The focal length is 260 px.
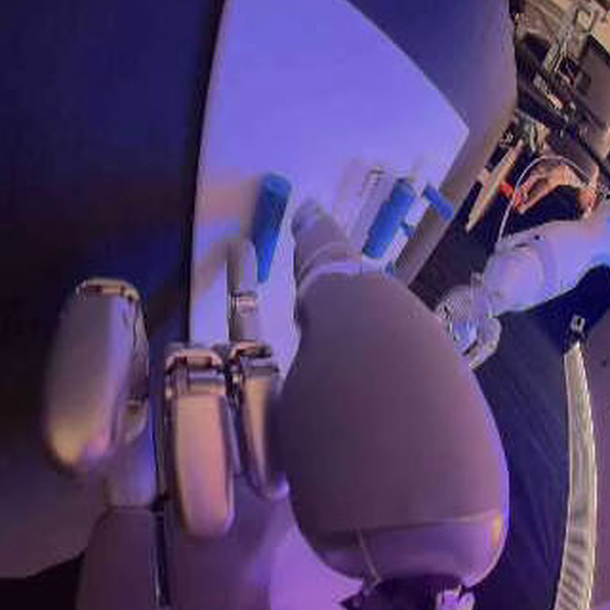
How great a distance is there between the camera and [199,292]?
137 millimetres

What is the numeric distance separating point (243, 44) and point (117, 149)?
0.177 feet

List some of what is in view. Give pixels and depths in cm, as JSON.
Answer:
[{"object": "bar", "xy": [269, 225], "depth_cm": 12.3}, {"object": "board", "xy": [321, 90], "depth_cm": 11.1}]

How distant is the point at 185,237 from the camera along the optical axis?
11.4 centimetres

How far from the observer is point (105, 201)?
0.076 meters

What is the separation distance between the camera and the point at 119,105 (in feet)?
0.201

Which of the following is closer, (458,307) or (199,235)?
(199,235)

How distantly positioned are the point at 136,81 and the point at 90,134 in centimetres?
2.1

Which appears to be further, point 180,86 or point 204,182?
point 204,182

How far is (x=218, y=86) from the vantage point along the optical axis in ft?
0.259

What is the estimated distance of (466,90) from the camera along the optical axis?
0.736ft

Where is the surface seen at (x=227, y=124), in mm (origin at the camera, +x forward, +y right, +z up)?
(91, -30, 58)

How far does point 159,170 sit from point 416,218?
35.7 centimetres

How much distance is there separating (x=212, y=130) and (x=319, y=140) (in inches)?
2.56

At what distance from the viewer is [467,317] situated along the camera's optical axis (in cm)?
42.7

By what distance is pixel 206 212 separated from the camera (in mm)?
109

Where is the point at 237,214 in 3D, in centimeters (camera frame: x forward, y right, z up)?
(12.4, -3.4, 3.7)

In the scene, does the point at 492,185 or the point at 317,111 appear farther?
the point at 492,185
